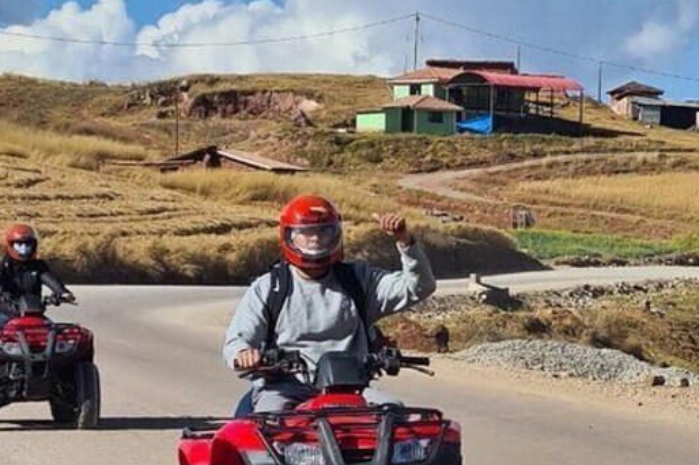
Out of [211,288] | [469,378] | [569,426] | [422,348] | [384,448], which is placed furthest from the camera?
[211,288]

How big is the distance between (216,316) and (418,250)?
26.5m

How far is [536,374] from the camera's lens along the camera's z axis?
21654mm

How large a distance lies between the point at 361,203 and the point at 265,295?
63.7 m

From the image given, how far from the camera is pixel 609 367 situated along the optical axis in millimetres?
22835

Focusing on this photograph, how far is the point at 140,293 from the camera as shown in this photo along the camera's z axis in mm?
41616

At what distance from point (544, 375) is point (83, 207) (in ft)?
128

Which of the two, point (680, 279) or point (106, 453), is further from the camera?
point (680, 279)

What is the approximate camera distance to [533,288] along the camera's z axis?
46850 millimetres

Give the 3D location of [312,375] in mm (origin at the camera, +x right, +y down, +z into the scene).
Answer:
(-179, 686, 7445)

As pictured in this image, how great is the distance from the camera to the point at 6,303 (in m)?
14.9

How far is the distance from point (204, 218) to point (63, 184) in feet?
26.9

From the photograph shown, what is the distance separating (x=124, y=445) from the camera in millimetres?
13472

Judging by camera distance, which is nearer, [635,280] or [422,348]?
[422,348]

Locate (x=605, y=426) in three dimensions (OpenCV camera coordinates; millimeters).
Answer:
(2607, 1970, 15777)

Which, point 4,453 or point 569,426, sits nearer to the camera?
point 4,453

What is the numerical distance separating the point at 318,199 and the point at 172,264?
43194 millimetres

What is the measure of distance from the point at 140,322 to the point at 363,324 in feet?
77.2

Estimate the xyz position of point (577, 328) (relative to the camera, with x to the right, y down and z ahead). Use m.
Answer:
(4.65, 1.96, 31.70)

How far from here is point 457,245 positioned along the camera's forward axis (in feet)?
204

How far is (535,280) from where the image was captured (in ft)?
172

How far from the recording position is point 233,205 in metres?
70.6

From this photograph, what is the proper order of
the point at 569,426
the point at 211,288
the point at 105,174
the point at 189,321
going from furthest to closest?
the point at 105,174 > the point at 211,288 > the point at 189,321 > the point at 569,426
